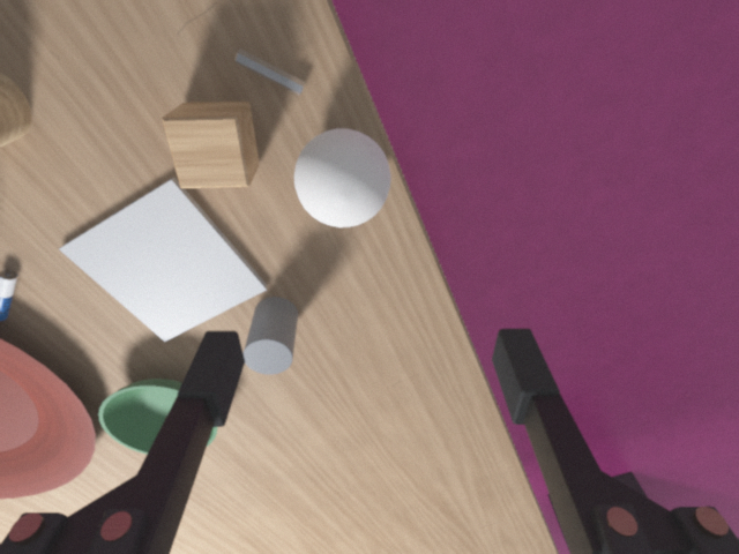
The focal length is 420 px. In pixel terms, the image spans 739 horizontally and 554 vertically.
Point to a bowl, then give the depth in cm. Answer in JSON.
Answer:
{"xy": [140, 412], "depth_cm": 38.7}

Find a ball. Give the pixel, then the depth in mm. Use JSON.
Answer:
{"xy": [342, 178], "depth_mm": 223}

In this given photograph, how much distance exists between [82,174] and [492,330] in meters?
1.500

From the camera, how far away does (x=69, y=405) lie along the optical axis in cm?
36.2

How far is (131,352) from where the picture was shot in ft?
1.161

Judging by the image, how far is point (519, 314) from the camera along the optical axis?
155.8 cm

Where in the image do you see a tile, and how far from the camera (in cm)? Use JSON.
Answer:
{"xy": [165, 261], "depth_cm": 30.0}

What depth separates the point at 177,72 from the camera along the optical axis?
9.40 inches

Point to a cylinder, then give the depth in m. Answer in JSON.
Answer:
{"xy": [271, 336], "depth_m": 0.293}

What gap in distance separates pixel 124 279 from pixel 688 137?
148.4cm

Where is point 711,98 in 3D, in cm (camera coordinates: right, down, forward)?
(94.1, -49.0, 115.9)

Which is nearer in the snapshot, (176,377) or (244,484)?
(176,377)

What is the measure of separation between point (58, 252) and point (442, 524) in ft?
1.738

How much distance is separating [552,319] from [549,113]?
2.508 ft

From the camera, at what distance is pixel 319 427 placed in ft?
1.392

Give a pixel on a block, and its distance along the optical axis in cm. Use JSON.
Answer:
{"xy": [213, 143], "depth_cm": 22.4}

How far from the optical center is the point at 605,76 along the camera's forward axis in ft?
3.645

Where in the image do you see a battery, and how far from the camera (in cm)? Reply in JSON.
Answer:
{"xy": [6, 291], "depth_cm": 30.2}

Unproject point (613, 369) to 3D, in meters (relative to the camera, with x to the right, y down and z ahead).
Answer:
(1.019, 0.388, 1.760)

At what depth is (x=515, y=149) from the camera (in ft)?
3.958

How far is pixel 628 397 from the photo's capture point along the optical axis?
186.9cm

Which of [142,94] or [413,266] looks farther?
[413,266]
